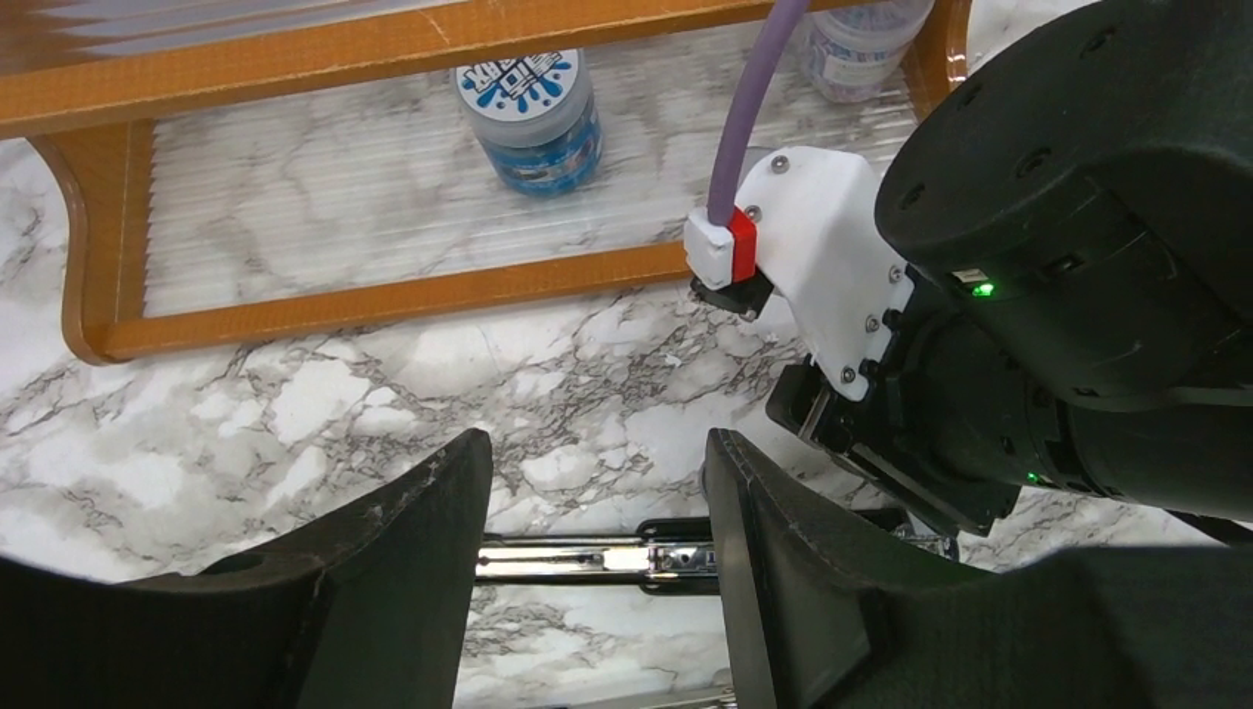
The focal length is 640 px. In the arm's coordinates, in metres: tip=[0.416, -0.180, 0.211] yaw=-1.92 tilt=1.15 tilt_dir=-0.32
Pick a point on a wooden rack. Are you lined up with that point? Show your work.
Wooden rack: pixel (84, 107)
Going straight down, the gripper lands at: (639, 498)
Offset right in the picture: about -0.187 m
Offset up in the picture: about 0.126 m
Picture right, in the arm's axes = (cos(yaw), sin(yaw)) = (cos(-1.92), sin(-1.92)) = (-0.342, -0.940)
Picture up, in the arm's axes = (-sin(yaw), cos(yaw)) = (0.940, -0.342)
Move = offset right * picture right + offset up * picture up = -0.187 * (-0.342, -0.940) + 0.126 * (0.940, -0.342) = (0.182, 0.133) m
Target = tip + move = (0.416, -0.180) + (0.182, 0.133) = (0.598, -0.047) m
Length of the move = sqrt(0.182^2 + 0.133^2) = 0.225 m
Lined up (within 0.02 m)? 0.225 >= 0.02, so no
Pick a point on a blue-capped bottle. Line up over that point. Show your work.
Blue-capped bottle: pixel (528, 99)
Going straight down, the gripper lands at: (639, 498)
Offset right in the picture: about -0.046 m
Offset up in the picture: about 0.177 m
Picture right, in the arm's axes = (cos(yaw), sin(yaw)) = (cos(-1.92), sin(-1.92)) = (-0.342, -0.940)
Picture up, in the arm's axes = (-sin(yaw), cos(yaw)) = (0.940, -0.342)
Move = offset right * picture right + offset up * picture up = -0.046 * (-0.342, -0.940) + 0.177 * (0.940, -0.342) = (0.182, -0.017) m
Target = tip + move = (0.416, -0.180) + (0.182, -0.017) = (0.598, -0.197) m
Length of the move = sqrt(0.182^2 + (-0.017)^2) = 0.183 m
Lined up to begin with (within 0.02 m)? 0.183 >= 0.02, so no
